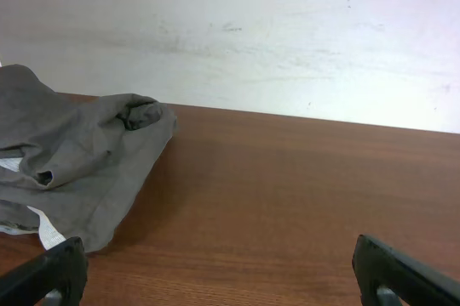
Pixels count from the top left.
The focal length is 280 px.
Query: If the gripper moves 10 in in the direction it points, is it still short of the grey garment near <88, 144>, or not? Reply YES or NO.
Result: NO
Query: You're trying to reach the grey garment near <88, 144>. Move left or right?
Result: left
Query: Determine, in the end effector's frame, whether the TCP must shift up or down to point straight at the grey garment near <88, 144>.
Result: down
